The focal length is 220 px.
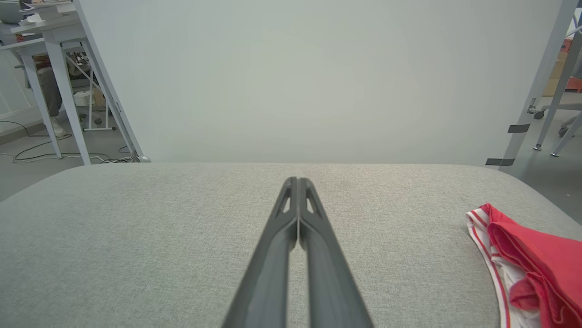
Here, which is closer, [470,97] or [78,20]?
[470,97]

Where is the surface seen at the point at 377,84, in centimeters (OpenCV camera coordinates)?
(21.8, -19.8, 55.2)

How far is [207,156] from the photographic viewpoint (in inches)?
31.56

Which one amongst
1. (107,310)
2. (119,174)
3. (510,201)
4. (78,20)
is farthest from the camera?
(78,20)

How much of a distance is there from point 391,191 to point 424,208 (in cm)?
5.6

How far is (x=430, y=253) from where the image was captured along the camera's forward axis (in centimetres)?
25.6

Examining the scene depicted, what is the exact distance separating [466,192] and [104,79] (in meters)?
1.073

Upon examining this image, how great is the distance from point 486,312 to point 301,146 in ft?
1.806

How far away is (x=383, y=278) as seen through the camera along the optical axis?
0.767 ft

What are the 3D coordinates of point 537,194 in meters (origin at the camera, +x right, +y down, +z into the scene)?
(0.422, 0.052, 0.359)

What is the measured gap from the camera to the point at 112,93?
77.1 cm

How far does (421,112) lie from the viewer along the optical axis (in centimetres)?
56.1

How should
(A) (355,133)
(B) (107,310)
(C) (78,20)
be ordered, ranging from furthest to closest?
1. (C) (78,20)
2. (A) (355,133)
3. (B) (107,310)

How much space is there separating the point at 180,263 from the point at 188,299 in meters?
0.051

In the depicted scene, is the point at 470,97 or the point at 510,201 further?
the point at 470,97

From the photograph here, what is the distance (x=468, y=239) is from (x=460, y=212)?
0.176ft

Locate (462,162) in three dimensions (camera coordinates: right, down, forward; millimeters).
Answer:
(472, -3, 599)

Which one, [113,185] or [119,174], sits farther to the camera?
[119,174]

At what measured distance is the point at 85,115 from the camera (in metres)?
2.268

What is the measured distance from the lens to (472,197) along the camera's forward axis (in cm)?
34.6

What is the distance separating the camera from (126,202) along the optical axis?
384 mm

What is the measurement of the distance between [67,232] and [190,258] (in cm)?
22.9

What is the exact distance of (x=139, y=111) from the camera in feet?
2.543
